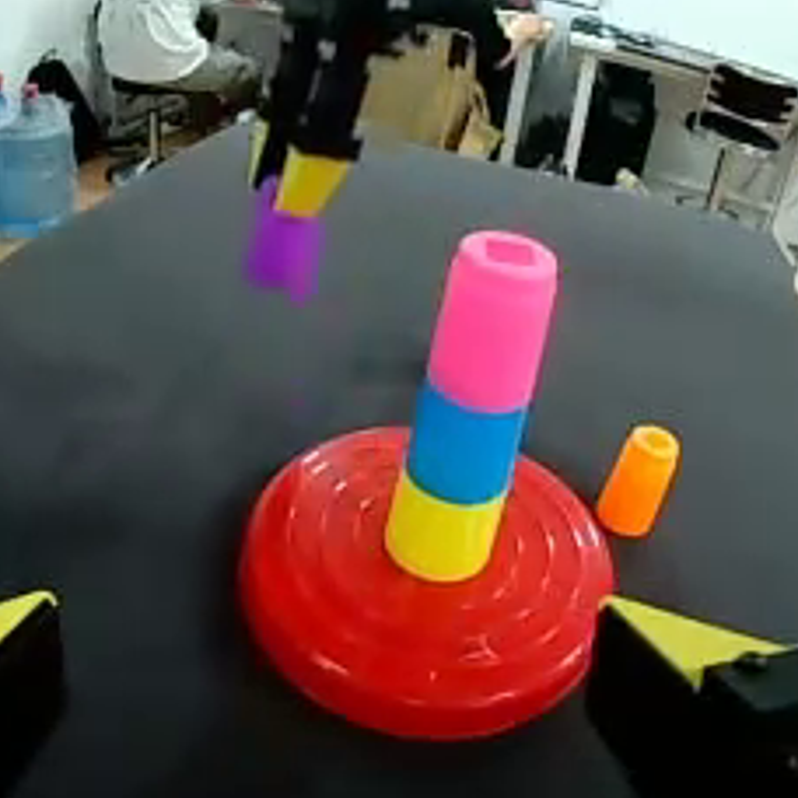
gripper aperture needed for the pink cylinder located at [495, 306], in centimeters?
roughly 3.5 centimeters
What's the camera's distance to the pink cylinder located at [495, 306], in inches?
roughly 9.2 inches
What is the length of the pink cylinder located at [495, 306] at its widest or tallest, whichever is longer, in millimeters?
roughly 61 millimeters
